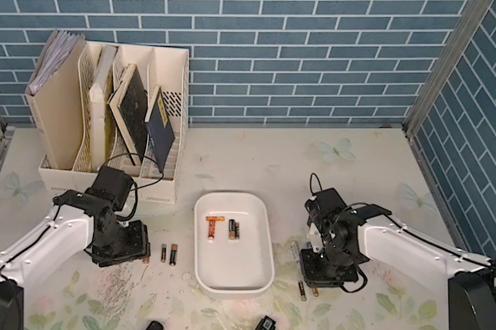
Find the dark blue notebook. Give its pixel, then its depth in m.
(158, 131), 1.035 m
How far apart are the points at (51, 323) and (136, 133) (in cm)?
46.7
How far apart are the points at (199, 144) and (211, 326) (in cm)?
49.3
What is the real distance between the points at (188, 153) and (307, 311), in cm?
50.3
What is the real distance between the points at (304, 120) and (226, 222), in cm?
43.7
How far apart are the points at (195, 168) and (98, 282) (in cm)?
38.2
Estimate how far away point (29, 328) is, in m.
0.872
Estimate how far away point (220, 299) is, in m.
0.913
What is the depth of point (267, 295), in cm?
91.9
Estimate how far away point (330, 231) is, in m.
0.703
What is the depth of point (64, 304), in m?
0.904
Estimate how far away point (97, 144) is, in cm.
104.0
